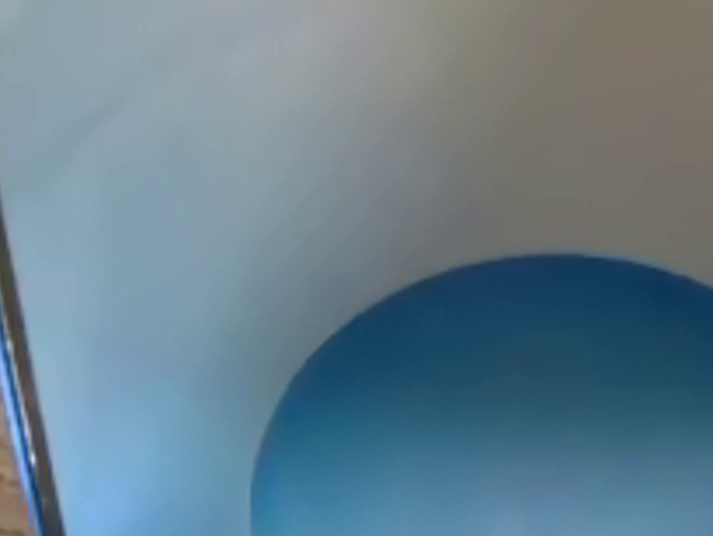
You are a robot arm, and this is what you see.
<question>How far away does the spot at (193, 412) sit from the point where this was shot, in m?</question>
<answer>approx. 0.078 metres</answer>
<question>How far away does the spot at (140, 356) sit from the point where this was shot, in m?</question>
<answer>approx. 0.077 metres</answer>
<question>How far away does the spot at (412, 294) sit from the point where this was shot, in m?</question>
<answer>approx. 0.072 metres</answer>
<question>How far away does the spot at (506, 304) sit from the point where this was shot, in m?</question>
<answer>approx. 0.071 metres</answer>
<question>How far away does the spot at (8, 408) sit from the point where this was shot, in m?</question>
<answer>approx. 0.095 metres</answer>
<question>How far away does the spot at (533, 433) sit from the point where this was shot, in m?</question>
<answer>approx. 0.074 metres</answer>
